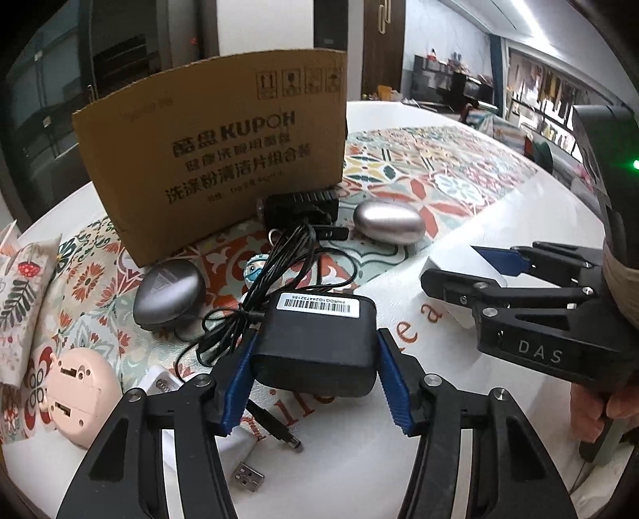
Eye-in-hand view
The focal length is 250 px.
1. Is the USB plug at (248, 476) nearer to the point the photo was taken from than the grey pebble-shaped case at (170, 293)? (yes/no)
Yes
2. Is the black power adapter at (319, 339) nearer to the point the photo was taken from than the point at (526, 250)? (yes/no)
Yes
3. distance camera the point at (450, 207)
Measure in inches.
9.7 inches
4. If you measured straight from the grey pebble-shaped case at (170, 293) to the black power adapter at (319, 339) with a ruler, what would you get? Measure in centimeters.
10.6 centimeters
